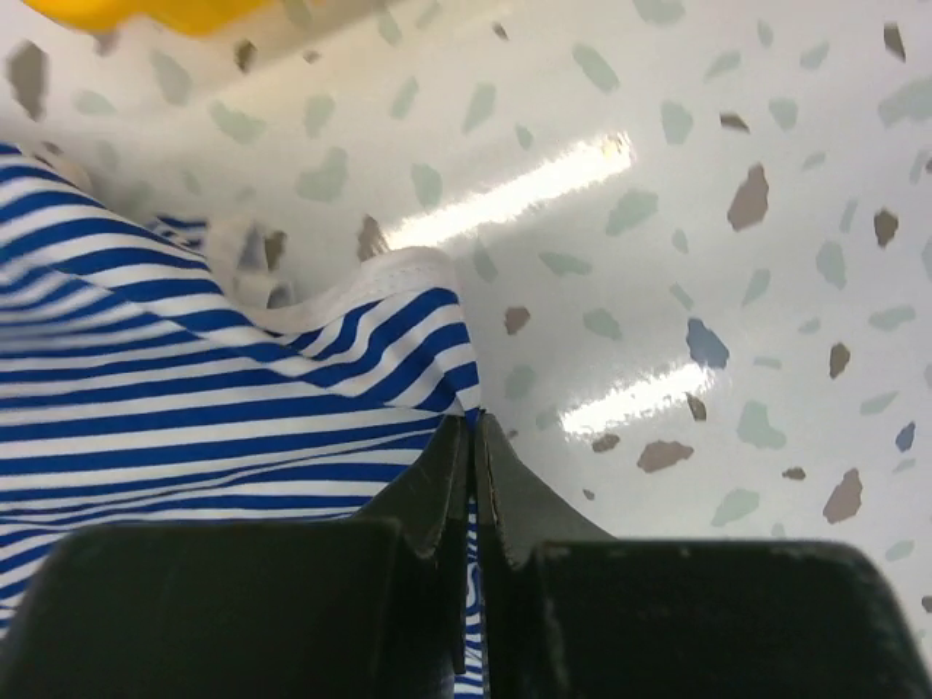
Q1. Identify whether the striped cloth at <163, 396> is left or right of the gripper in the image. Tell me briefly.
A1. It's left for the striped cloth at <163, 396>.

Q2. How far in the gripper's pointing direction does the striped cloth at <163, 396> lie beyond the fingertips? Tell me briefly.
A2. 36 millimetres ahead.

